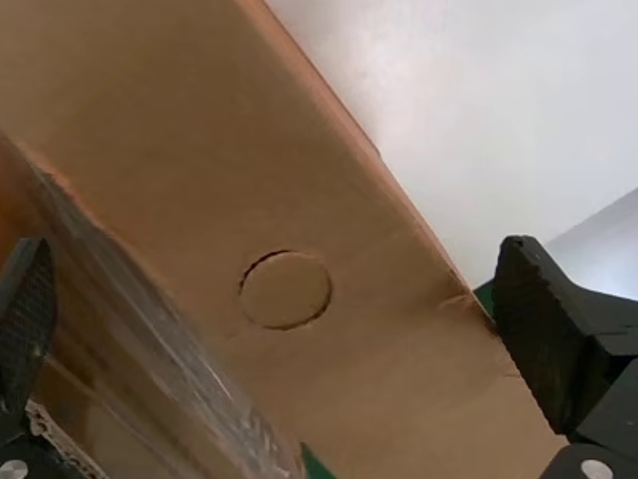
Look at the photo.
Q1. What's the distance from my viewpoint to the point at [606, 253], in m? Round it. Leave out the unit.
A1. 0.90

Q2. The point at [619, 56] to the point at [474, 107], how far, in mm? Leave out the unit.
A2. 75

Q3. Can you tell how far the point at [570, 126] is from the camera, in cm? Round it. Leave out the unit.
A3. 38

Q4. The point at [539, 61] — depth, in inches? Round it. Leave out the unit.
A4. 14

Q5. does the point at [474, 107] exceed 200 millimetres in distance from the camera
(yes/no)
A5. yes

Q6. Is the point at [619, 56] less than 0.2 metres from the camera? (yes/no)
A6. no

